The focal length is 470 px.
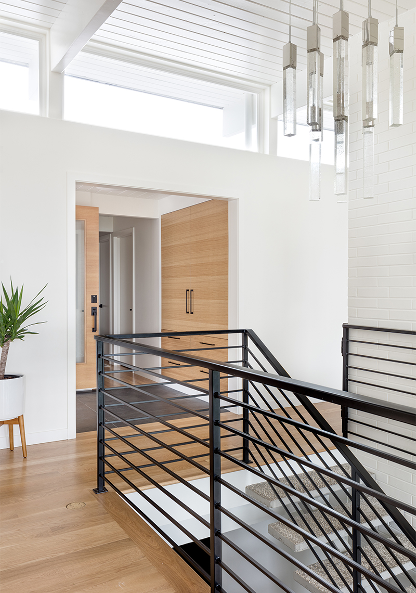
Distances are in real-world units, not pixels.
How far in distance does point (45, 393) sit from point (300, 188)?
10.1 feet

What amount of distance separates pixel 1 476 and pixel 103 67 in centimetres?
319

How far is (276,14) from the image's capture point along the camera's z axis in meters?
3.30

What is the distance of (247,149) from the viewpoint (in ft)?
15.0

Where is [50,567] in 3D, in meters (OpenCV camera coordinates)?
(-0.63, 1.09, 1.87)

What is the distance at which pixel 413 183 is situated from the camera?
303 cm

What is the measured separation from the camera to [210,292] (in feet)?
16.1

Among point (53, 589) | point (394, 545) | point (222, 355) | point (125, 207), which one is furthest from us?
point (125, 207)

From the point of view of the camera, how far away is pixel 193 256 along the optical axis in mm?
5258

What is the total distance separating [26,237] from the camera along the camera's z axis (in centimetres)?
347

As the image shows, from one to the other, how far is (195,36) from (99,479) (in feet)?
10.6

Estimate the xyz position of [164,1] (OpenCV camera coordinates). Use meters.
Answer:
(-0.29, -1.98, 3.13)

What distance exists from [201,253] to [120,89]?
6.00ft

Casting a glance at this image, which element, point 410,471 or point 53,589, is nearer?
point 53,589

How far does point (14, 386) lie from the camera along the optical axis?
10.4 ft

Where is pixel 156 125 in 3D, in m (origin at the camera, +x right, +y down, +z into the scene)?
(-0.45, -1.52, 4.13)

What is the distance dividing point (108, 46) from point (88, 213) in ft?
7.00

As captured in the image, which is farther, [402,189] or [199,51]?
[199,51]

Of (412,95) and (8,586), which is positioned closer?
(8,586)

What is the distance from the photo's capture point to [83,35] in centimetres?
304

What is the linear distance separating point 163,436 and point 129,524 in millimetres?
1426

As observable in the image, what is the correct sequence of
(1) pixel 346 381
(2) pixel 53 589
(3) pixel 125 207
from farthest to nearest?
(3) pixel 125 207, (1) pixel 346 381, (2) pixel 53 589

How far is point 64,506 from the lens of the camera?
2434 mm
